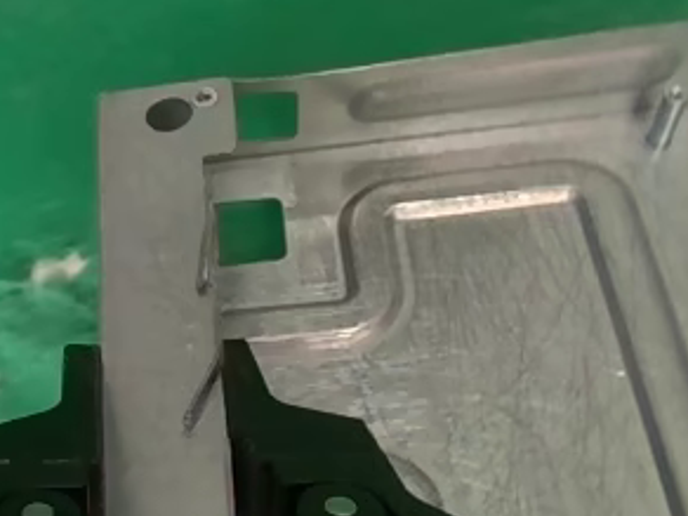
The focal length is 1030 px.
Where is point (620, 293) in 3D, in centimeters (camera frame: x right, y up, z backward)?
(4.3, -0.6, -18.2)

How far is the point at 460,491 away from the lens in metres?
0.17

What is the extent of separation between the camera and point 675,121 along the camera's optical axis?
191 mm

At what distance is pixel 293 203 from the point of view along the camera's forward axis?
18.6cm

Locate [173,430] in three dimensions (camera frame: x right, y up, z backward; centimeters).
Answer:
(-2.5, -2.5, -14.9)

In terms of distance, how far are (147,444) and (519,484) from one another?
0.200 feet

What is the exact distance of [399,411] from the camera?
0.575ft

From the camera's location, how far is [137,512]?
142 mm

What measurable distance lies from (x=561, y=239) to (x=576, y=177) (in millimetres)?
11

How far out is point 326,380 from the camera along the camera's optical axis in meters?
0.18

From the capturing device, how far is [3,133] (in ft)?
0.69

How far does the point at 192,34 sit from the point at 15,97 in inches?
1.56

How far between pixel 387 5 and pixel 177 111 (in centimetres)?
5.5

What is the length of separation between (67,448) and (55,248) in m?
0.08

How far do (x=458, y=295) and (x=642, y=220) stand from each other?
1.25 inches

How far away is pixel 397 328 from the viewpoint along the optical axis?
7.10 inches

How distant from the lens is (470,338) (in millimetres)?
180

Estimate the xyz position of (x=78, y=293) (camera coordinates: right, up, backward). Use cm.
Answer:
(-5.2, -0.7, -19.9)
